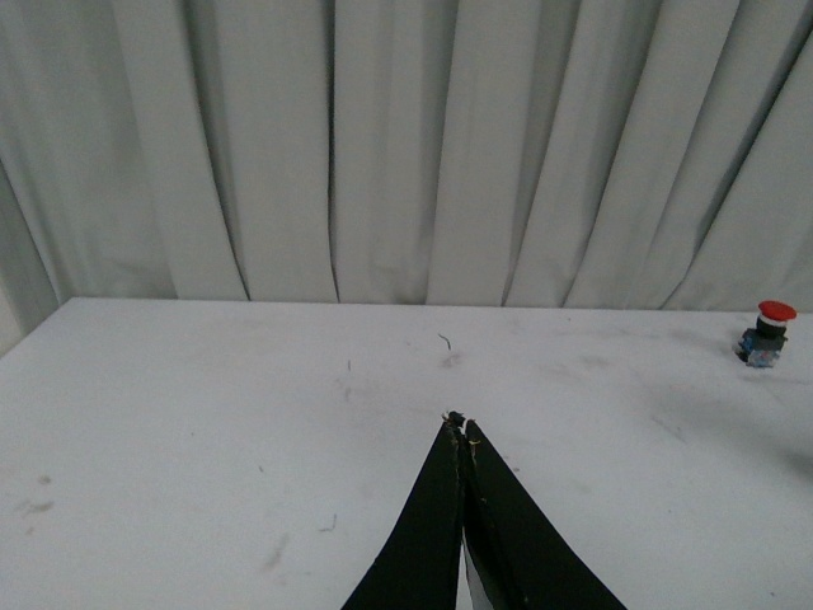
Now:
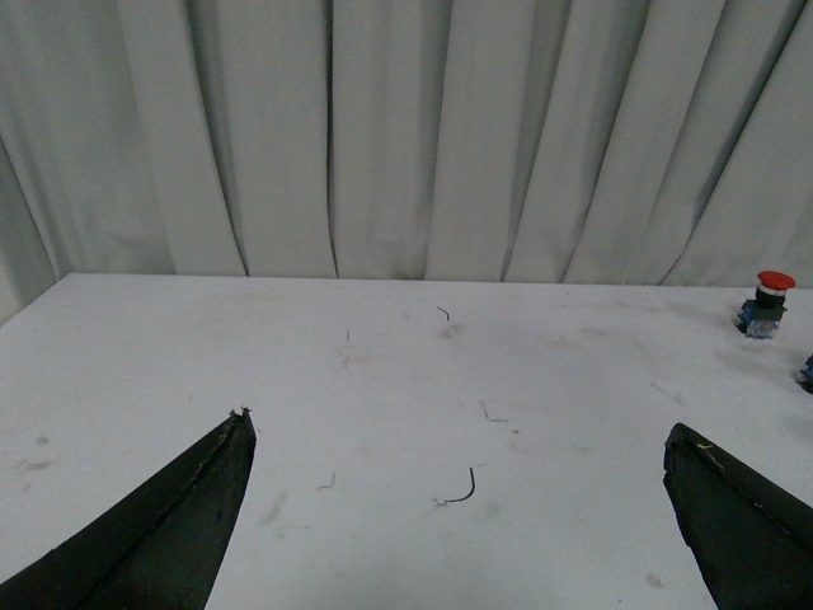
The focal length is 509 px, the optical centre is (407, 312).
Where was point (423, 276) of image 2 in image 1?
[424, 301]
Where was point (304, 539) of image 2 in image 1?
[305, 587]
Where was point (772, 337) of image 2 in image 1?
[773, 366]
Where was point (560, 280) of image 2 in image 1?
[561, 305]
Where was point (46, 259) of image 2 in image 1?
[48, 285]
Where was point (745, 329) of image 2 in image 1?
[745, 358]
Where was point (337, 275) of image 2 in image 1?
[338, 299]
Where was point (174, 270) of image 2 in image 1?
[176, 294]
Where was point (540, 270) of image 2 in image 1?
[541, 295]
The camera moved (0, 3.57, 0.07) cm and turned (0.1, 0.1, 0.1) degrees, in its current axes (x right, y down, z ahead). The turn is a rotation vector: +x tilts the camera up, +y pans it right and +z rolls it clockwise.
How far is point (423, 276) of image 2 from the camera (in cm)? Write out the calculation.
Same point in image 1: (424, 301)
Lens distortion: small
With the camera's turn undone = (424, 301) rotated by (-0.1, -0.1, -0.1) degrees = (423, 302)
Disparity in y = 302 - 276 = 26 px
Pixels from centre = 302 - 312 = -10 px
Depth = (focal length × move down - pixels from centre × move ahead) / disparity = (509 × 3.57 - (-10) × 0.07) / 26 = (1817.13 - (-0.7)) / 26 = 1817.83 / 26 = 69.9 cm
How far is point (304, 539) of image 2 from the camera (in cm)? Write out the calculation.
Same point in image 1: (305, 587)
Lens distortion: small
With the camera's turn undone = (305, 587) rotated by (-0.1, -0.1, -0.1) degrees = (304, 588)
Disparity in y = 588 - 539 = 49 px
Pixels from centre = 588 - 312 = 276 px
Depth = (focal length × move down - pixels from centre × move ahead) / disparity = (509 × 3.57 - 276 × 0.07) / 49 = (1817.13 - 19.32) / 49 = 1797.81 / 49 = 36.7 cm
